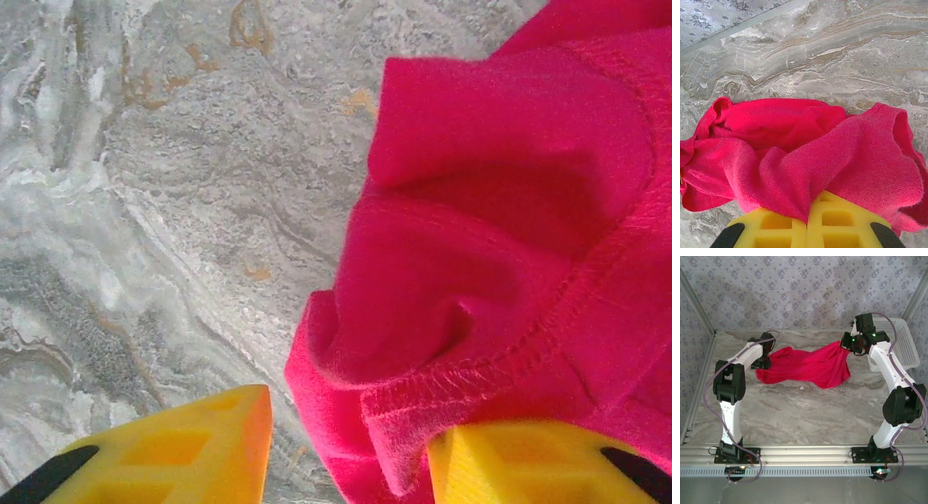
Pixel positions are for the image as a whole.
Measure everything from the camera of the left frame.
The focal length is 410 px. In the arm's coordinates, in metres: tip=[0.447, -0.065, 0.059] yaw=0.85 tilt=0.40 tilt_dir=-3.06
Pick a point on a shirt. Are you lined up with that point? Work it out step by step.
Shirt: pixel (494, 210)
Spot straight below the gripper: (347, 407)
Offset right in the picture: about 0.030 m
Offset up in the picture: about 0.045 m
Picture right, in the arm's axes = (cos(yaw), sin(yaw)) = (cos(0.85), sin(0.85)) = (0.660, 0.751)
Picture up, in the arm's axes = (-sin(yaw), cos(yaw)) = (-0.751, 0.660)
Move = offset right * picture right + offset up * picture up = 0.030 * (0.660, 0.751) + 0.045 * (-0.751, 0.660) = (-0.014, 0.052) m
New position = tip + move = (0.447, -0.065) + (-0.014, 0.052) = (0.433, -0.013) m
Length of the move = sqrt((-0.014)^2 + 0.052^2) = 0.054 m
Lined up (within 0.02 m)? 0.054 >= 0.02, so no
